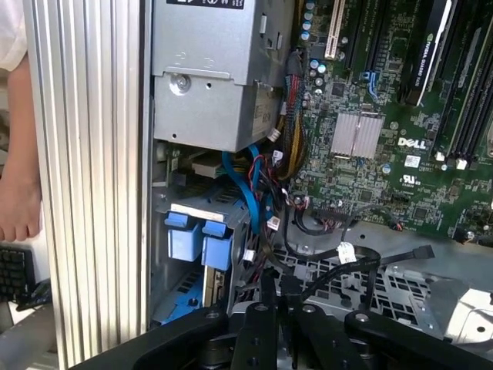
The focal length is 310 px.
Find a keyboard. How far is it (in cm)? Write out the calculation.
Position in the image: (18, 281)
Edges: (17, 248), (17, 302)
Size in the image = 302 - 248 = 54 px
True size ≈ 12.7 cm
Distance from the camera = focal length · true size / size in the image = 310 · 12.7 / 54 = 72.9 cm
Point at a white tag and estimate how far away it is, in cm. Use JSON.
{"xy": [347, 250], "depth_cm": 23.5}
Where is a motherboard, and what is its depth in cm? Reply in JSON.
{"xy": [379, 88], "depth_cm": 29.6}
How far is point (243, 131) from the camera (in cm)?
21.0
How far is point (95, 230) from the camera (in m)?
0.477
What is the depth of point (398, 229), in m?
0.314
